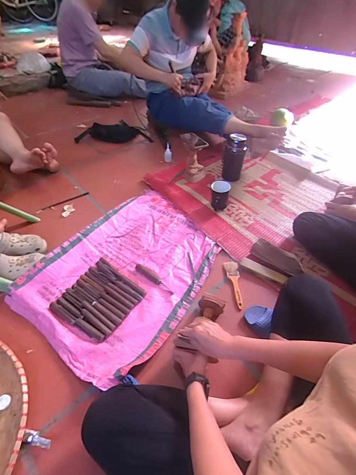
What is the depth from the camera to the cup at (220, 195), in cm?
108.6
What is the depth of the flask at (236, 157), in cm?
121.7
